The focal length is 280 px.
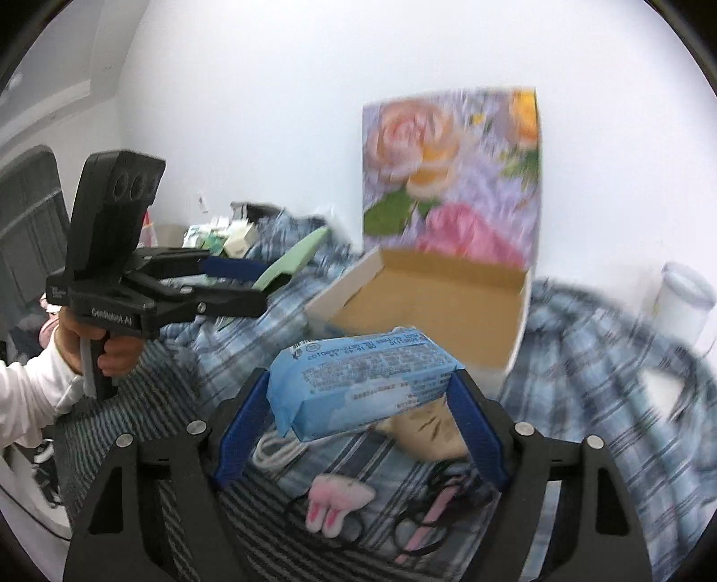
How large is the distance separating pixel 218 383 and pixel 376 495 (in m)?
0.227

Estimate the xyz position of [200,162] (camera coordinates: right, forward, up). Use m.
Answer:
(-0.609, 0.840, 0.531)

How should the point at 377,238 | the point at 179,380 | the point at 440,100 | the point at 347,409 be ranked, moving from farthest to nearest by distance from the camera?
the point at 377,238
the point at 440,100
the point at 179,380
the point at 347,409

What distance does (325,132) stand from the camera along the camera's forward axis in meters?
0.494

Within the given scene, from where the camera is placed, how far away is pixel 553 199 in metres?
0.319

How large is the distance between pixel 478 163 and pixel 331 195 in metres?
0.341

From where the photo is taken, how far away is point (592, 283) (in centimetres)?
33.2

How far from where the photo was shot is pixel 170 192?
3.778 feet

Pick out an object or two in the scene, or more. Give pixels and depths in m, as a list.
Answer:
- pink rabbit-ear clip [336, 502]: 0.147 m
- blue tissue pack [359, 378]: 0.091 m
- rose-printed panel [453, 175]: 0.355 m

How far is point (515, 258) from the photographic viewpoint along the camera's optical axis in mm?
333

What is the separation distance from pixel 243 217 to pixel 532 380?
739 millimetres

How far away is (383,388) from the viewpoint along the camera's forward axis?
3.62 inches

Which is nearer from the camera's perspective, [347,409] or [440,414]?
[347,409]

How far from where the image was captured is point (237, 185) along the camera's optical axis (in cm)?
76.5

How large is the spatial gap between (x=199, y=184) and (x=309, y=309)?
0.966 m

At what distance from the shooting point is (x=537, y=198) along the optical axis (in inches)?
11.32

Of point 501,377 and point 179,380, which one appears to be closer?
point 501,377

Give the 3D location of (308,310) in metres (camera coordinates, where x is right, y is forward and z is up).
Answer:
(-0.061, 0.334, -0.012)
